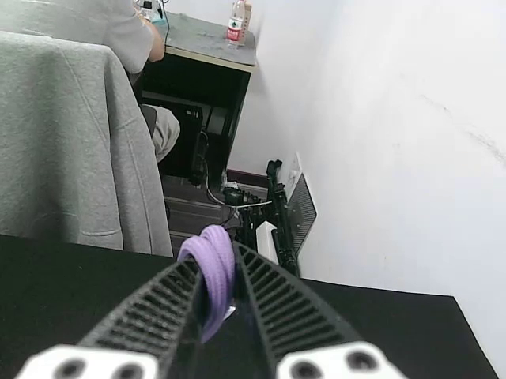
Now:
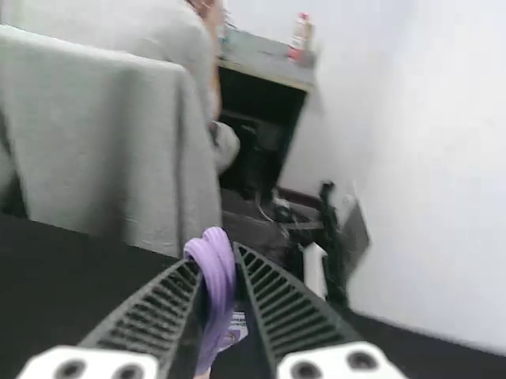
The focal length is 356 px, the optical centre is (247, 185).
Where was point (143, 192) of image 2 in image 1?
[78, 182]
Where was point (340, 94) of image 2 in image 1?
[279, 73]
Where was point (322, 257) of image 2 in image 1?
[272, 232]
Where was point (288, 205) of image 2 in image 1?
[236, 186]
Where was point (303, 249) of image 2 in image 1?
[255, 227]
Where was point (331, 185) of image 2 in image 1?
[278, 162]
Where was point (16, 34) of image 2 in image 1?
out of view
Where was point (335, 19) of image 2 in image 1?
out of view
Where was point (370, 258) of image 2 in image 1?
[316, 229]
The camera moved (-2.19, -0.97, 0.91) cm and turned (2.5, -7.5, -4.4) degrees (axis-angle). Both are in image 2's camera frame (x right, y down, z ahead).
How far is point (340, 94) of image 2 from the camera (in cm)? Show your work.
In image 1: (279, 73)
Lens distortion: small
Corrected for the turn = (279, 73) rotated by (-2.5, 7.5, 4.4) degrees = (334, 92)
Disparity in x = 334 - 340 = -6 px, too small to triangulate
Depth by eye ≈ 173.3 cm
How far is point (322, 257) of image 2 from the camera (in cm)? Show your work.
In image 1: (272, 232)
Lens distortion: small
Corrected for the turn = (272, 232) rotated by (-2.5, 7.5, 4.4) degrees = (315, 253)
Disparity in x = 315 - 322 = -7 px, too small to triangulate
Depth by eye ≈ 147.0 cm
